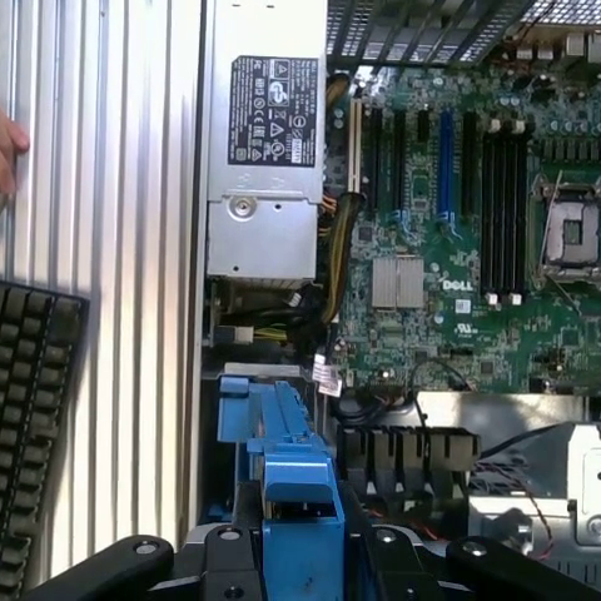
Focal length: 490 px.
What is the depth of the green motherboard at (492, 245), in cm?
42.8
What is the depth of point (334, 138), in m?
0.422
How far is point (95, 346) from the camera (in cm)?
44.8
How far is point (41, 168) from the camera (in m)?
0.450
